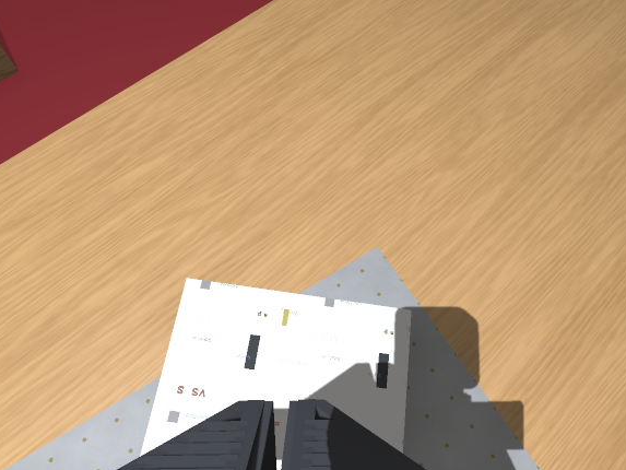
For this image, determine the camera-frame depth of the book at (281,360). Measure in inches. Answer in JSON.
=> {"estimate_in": 13.7}
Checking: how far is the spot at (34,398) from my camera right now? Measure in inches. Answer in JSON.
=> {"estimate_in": 13.9}
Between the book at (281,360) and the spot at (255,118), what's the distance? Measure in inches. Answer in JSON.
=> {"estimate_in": 8.7}
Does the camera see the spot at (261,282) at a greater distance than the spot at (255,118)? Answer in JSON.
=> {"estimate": false}
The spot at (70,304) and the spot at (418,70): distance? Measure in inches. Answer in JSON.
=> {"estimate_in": 14.5}
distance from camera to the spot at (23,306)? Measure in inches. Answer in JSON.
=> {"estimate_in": 14.9}
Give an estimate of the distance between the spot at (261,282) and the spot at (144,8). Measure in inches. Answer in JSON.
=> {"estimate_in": 61.7}
